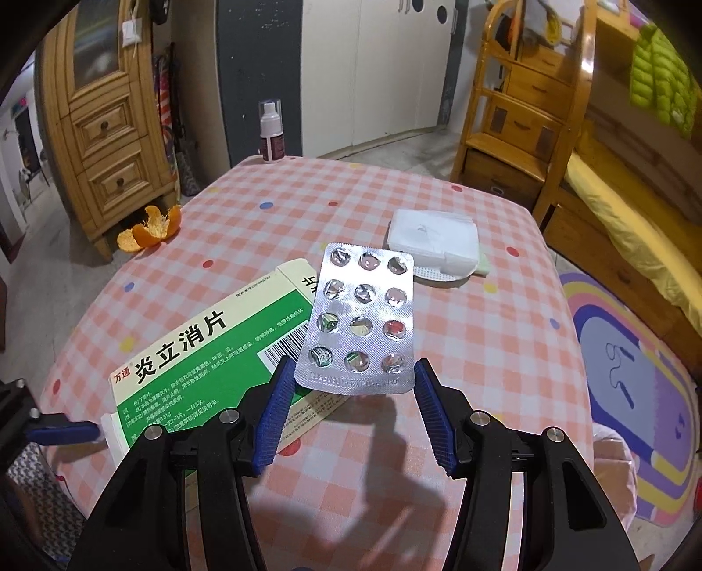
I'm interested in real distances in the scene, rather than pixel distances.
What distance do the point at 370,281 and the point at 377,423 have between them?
7.7 cm

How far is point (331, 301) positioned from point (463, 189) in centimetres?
28.4

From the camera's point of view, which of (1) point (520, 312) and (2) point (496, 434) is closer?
(2) point (496, 434)

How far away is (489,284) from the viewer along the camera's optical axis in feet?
0.677

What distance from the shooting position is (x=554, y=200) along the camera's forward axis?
34.15 inches

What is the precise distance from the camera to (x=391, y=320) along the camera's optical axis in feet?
0.447

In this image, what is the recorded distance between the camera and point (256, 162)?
34.9 centimetres

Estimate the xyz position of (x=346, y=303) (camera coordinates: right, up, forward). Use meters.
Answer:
(-0.004, -0.002, 0.138)

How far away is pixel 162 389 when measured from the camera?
109 mm

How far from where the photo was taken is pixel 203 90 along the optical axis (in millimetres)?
692

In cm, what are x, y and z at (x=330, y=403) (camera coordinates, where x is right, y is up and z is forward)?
(-1.3, -5.7, 13.9)

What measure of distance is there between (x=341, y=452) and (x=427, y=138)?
2.255 metres

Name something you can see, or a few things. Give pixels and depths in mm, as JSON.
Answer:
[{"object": "used silver blister pack", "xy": [360, 325], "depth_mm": 133}, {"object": "orange peel", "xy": [148, 229], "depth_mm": 199}, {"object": "folded white tissue", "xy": [432, 239], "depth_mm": 210}, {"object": "table", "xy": [482, 351], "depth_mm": 165}]

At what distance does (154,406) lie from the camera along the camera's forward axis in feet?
0.335

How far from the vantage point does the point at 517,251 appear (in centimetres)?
24.2

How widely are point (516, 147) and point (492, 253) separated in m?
1.367

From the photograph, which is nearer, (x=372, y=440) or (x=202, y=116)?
(x=372, y=440)

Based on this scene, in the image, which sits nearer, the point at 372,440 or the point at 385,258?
the point at 372,440
